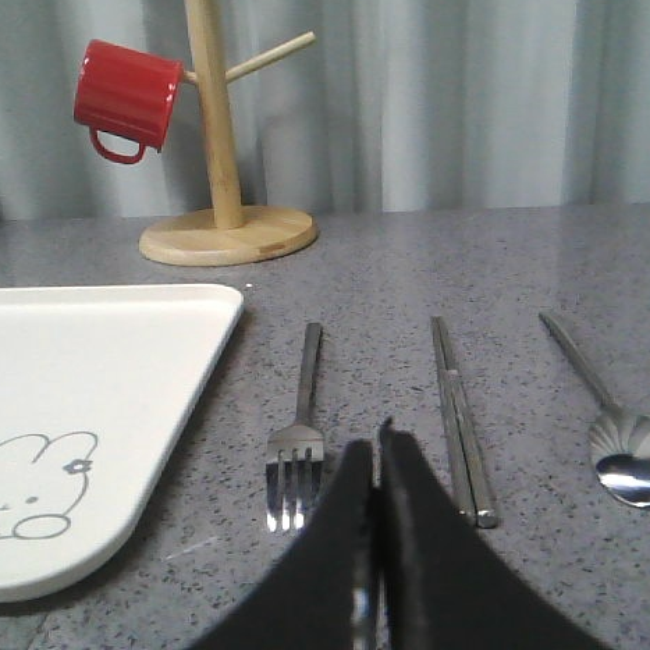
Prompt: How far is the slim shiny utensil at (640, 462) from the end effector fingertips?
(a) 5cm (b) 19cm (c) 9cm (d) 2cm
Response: b

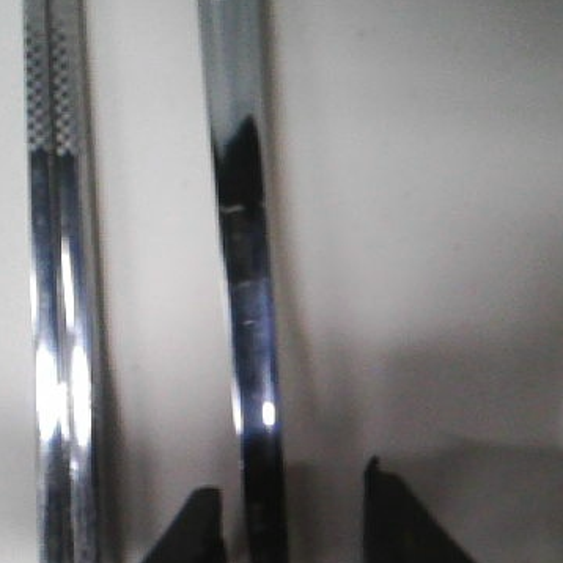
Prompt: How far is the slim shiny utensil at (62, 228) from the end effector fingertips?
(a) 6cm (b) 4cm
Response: a

